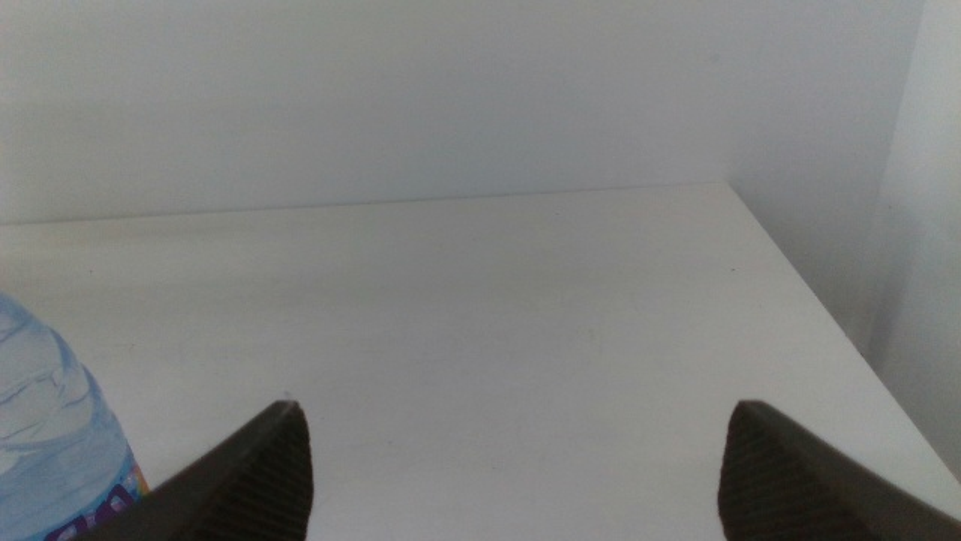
remaining fingertip advance to the bottle at pixel x=71, y=478?
A: 0.061 m B: 0.025 m C: 0.096 m D: 0.039 m
C
Am I to the right of the bottle at pixel x=71, y=478, meaning I should slide left?
A: Yes B: No
A
Which vertical way does the arm shift, in its camera's picture, to aim straight at the bottle at pixel x=71, y=478?
A: down B: up
A
